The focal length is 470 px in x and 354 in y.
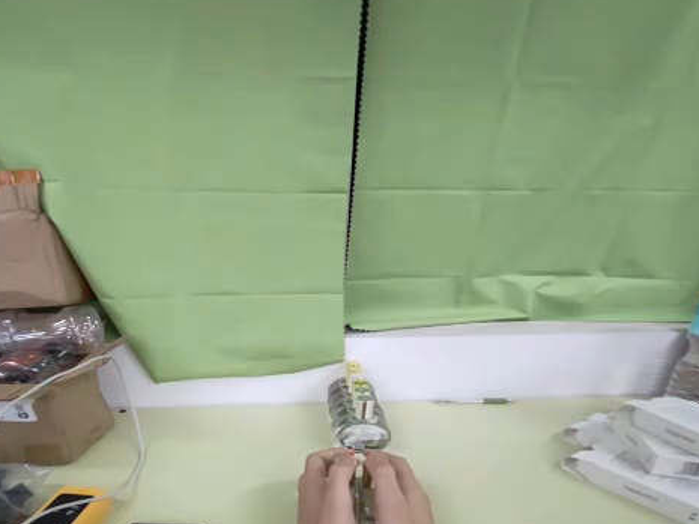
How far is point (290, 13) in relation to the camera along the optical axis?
24.46 inches

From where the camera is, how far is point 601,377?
0.789 m

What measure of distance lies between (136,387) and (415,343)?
1.372 feet

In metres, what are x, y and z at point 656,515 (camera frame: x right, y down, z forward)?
(0.316, 0.351, 0.487)

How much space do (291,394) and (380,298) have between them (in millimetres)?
262

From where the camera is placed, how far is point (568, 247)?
32.96 inches

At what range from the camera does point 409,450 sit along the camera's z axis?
595mm

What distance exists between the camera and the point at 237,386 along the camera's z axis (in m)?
0.654

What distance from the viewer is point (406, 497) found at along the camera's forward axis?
384mm

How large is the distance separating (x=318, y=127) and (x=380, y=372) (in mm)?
464

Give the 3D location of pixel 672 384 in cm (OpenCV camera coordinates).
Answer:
(45.6, 24.0, 71.6)

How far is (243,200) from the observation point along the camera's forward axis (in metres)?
0.643

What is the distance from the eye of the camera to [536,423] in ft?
2.233

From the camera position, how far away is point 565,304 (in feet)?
2.841

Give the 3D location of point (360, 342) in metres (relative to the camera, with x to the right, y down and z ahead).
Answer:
(0.014, 0.161, 0.687)
